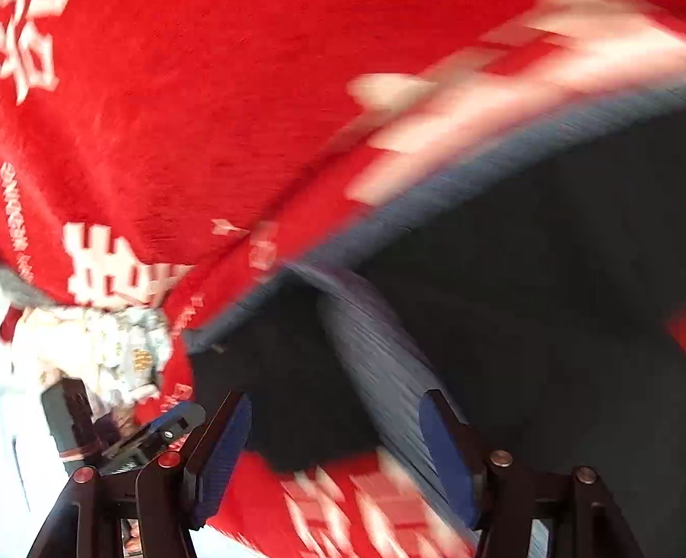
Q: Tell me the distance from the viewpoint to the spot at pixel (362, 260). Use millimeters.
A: 275
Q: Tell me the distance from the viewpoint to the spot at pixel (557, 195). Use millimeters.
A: 176
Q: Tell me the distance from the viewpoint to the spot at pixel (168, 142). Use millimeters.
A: 265
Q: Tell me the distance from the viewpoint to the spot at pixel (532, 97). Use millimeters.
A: 192
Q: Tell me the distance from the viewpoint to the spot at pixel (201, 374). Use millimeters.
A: 462
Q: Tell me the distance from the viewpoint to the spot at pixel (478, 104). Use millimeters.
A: 229
